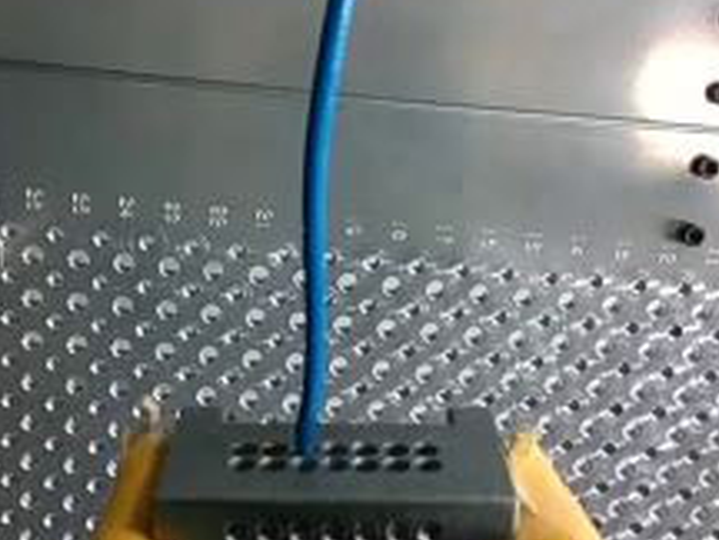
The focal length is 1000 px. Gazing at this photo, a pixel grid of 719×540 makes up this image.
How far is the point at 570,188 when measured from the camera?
0.442 meters

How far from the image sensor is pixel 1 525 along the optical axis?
1.539ft

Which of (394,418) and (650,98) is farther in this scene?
(394,418)

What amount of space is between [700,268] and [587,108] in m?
0.090

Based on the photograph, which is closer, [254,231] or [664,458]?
[254,231]

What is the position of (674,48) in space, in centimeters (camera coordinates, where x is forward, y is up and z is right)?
(42.9, 9.1, 13.0)

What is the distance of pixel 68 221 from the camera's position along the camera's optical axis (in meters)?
0.435

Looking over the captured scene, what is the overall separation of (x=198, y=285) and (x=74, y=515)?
13.0cm

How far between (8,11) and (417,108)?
0.173 m

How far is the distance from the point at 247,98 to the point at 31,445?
0.190 meters

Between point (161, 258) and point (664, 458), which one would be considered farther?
point (664, 458)

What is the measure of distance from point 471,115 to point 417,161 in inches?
1.16

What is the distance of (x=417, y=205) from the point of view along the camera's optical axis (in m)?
0.440

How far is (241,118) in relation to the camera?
1.402ft

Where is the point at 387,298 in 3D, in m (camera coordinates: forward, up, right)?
(0.450, -0.013, 0.013)

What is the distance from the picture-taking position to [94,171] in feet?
1.412

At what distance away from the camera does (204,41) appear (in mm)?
419

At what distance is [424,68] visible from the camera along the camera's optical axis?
426 mm

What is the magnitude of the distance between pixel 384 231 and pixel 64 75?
0.150 m

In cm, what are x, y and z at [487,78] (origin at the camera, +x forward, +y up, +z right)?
(42.8, 8.0, 5.4)

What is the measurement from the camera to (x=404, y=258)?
0.446m
